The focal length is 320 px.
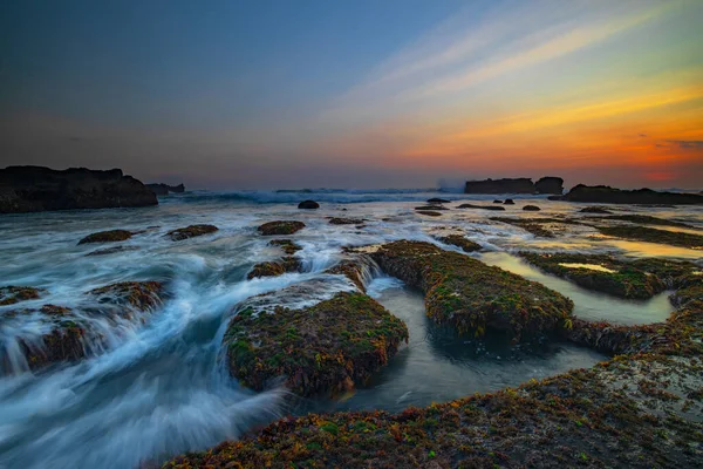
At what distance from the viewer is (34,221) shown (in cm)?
2738

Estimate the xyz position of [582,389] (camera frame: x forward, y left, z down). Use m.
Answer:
(4.07, -2.94, 1.97)

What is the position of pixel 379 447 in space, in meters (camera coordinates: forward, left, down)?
(3.31, -0.28, 2.19)

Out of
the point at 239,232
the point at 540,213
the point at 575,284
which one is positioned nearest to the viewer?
the point at 575,284

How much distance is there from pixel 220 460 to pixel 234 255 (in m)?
11.4

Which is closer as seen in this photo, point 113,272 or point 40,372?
point 40,372

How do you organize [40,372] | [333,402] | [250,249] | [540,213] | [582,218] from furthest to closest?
[540,213], [582,218], [250,249], [40,372], [333,402]

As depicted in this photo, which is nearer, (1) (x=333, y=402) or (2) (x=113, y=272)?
(1) (x=333, y=402)

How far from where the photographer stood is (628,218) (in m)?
26.0

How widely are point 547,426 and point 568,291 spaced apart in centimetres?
697

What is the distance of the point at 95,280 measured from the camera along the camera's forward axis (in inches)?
397

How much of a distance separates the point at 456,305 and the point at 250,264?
7.79m

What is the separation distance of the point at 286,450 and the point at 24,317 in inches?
274

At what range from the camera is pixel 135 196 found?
47656mm

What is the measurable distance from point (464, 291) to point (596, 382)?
376 centimetres

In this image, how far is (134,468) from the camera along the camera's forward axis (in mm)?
3926

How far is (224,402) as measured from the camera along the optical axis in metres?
4.94

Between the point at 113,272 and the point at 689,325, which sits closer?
the point at 689,325

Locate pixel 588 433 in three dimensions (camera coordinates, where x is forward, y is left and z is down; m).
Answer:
(3.32, -2.45, 2.05)

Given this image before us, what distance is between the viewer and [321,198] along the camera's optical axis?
231 feet

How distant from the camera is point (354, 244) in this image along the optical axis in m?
15.4

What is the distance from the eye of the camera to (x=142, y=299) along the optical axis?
812 cm

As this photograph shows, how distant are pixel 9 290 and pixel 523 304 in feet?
42.1
